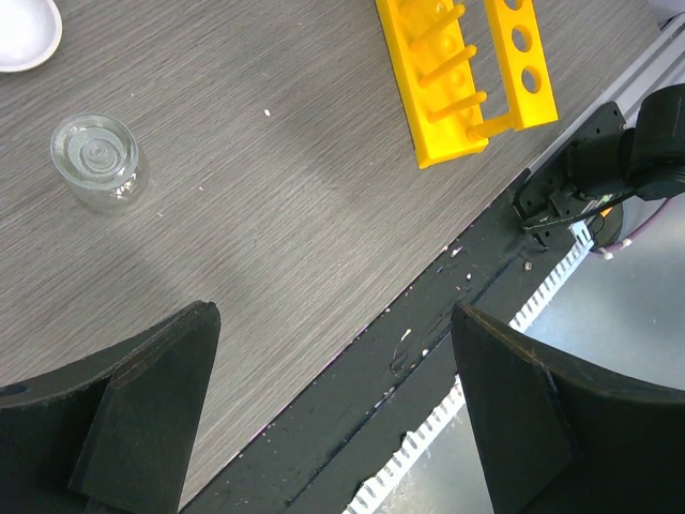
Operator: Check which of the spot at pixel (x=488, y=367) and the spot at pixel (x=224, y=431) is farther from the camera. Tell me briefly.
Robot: The spot at pixel (x=224, y=431), by depth.
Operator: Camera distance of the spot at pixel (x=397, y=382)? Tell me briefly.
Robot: Depth: 14.8 inches.
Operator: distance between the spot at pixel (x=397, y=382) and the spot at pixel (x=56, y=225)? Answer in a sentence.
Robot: That's roughly 11.4 inches.
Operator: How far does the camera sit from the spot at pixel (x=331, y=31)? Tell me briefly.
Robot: Depth: 13.9 inches.
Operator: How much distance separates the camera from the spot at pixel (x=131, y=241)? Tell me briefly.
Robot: 11.4 inches.
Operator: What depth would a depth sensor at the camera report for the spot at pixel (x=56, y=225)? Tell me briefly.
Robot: Depth: 10.7 inches.
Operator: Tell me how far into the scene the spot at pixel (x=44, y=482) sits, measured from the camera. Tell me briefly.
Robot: Estimated at 2.5 inches.
